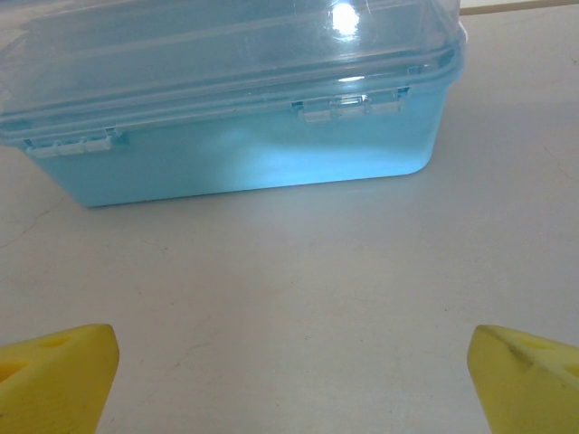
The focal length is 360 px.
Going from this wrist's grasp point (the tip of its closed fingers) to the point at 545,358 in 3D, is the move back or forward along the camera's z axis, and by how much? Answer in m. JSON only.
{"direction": "back", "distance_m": 0.022}

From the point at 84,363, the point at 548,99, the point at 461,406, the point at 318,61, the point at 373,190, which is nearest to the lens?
the point at 84,363

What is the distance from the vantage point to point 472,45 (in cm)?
31.2

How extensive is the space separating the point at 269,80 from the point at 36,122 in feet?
0.42

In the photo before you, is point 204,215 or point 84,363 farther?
point 204,215

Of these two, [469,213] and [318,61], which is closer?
[318,61]

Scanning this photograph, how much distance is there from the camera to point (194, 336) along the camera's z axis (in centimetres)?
17.9

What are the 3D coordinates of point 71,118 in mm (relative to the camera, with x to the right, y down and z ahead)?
(-115, -52, 187)

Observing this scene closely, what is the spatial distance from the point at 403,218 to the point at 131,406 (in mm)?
168

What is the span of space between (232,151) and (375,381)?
0.14 metres

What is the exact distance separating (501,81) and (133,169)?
27.5 cm

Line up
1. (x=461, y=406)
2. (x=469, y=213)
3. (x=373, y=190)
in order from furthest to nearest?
(x=373, y=190), (x=469, y=213), (x=461, y=406)

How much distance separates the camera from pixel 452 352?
0.506 feet

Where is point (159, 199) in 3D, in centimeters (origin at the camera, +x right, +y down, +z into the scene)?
(-8.9, -1.2, 24.8)

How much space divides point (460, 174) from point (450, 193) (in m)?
0.02

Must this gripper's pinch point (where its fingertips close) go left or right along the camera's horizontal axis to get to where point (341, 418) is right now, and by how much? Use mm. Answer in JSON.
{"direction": "right", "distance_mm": 21}

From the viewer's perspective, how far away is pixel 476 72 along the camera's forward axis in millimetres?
283

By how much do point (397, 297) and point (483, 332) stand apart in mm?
87

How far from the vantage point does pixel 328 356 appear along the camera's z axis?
0.532 feet

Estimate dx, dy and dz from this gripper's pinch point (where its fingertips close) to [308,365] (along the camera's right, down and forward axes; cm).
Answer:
(0.8, 3.4, 6.7)

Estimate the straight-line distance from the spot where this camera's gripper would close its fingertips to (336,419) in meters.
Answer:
0.07

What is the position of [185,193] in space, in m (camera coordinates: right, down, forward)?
(-0.068, -0.016, 0.238)

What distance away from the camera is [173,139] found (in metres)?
0.20

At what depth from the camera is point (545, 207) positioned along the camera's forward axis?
7.61 inches

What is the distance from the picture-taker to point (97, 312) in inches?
7.75

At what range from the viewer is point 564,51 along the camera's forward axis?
0.931 ft

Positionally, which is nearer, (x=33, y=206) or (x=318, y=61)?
(x=318, y=61)
